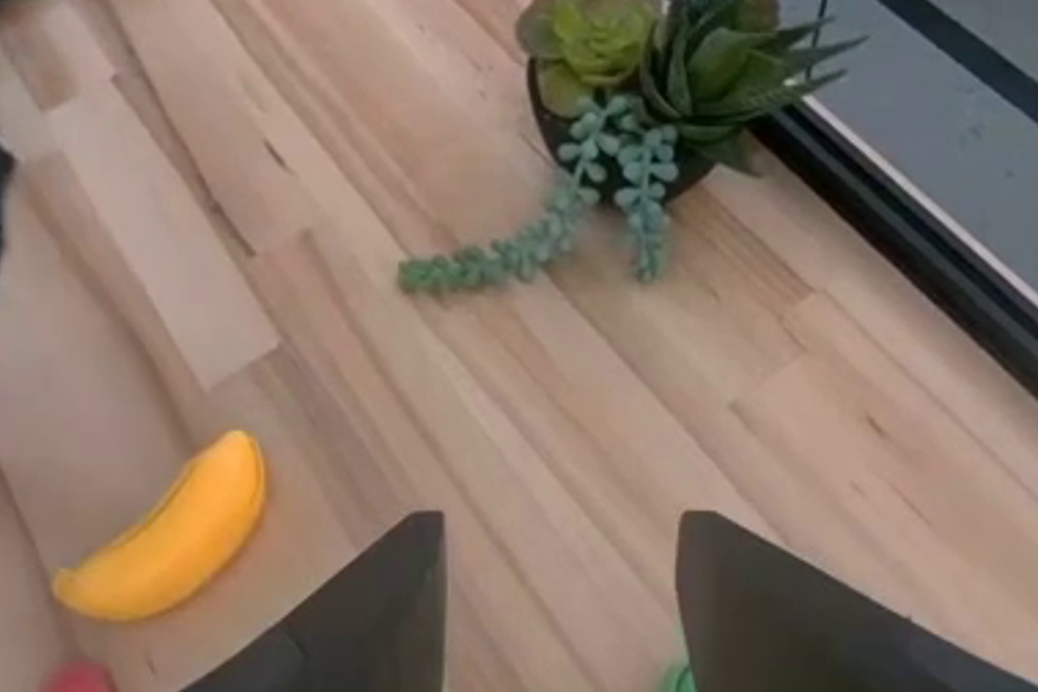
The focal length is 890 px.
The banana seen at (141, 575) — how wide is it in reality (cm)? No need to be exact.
Roughly 3cm
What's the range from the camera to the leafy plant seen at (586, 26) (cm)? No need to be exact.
Roughly 38cm
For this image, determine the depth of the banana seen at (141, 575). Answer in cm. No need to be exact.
Roughly 34cm
